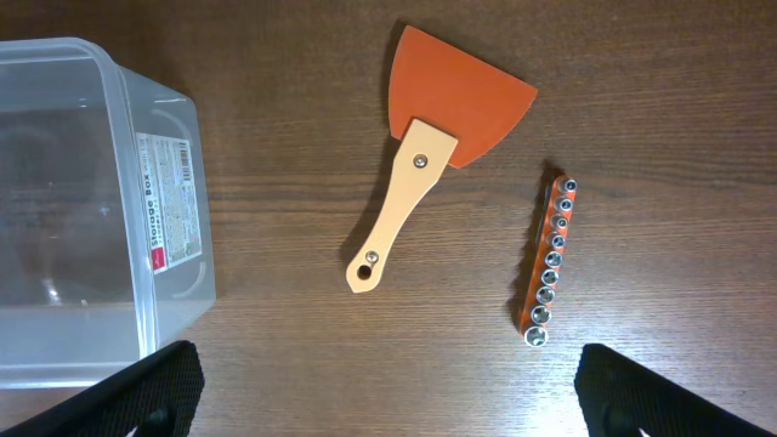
**If the gripper swept sideways toward the red scraper, which of its sides, left or right, would the gripper reach last, as seen from the camera?**
right

**Scanning this image right to left, as in Arabic, would you reach the container located at (106,249) after or before the centre?**
after

**From the wrist camera's view, if the gripper slides right, is it moving toward or away from the red scraper?**
toward

**Suppose you stand behind the camera facing the same way. Which shoulder, right or left, is the container located at (106,249) closer to?**
left

